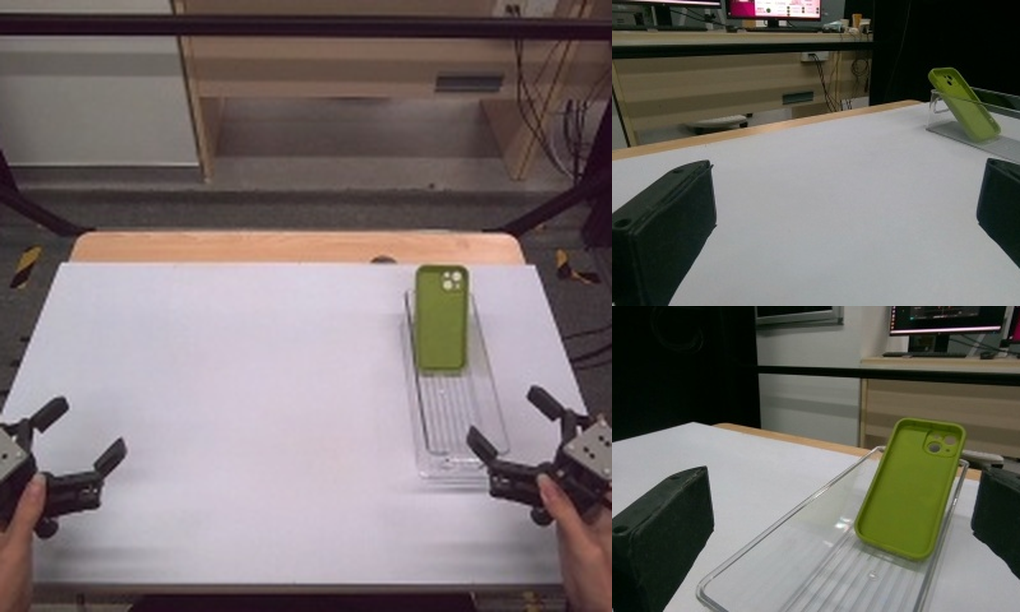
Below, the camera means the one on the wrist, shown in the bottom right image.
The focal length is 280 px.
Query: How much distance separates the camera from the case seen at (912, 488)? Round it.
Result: Depth: 0.28 m.
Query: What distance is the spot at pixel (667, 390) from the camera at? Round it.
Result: Close to 1.43 m.
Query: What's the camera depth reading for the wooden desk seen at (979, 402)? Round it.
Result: Approximately 1.25 m.
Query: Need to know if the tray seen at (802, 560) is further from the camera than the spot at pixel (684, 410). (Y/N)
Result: N
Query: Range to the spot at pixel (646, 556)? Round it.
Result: The depth is 0.06 m.
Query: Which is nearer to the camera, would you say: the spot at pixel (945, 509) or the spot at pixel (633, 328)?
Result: The spot at pixel (945, 509) is closer to the camera.
